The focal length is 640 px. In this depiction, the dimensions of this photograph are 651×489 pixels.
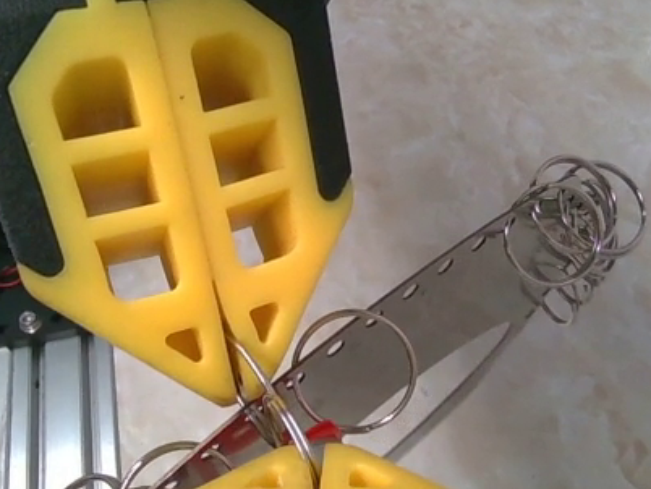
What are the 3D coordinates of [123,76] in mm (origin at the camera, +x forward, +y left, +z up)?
(91, 29, 24)

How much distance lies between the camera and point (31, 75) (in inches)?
3.32

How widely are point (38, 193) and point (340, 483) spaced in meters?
0.06

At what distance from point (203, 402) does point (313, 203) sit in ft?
0.95

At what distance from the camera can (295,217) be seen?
10.3 cm

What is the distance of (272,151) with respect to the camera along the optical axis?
102 mm

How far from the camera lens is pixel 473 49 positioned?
559 millimetres

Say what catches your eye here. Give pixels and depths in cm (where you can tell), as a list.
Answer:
- bench [640,55]: 55.4 cm
- keyring [405,340]

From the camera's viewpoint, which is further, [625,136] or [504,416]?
[625,136]

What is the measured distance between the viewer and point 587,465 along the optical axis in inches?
13.65

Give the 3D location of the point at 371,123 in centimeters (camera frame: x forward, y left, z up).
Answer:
(50.4, -3.6, 9.5)

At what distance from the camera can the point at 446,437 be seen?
35.5cm

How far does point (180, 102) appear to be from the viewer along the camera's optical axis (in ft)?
0.30

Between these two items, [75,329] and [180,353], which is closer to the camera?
[180,353]

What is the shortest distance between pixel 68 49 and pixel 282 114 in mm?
32

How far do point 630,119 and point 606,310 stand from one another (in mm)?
187

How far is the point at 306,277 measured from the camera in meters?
0.11

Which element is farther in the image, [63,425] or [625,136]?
[625,136]
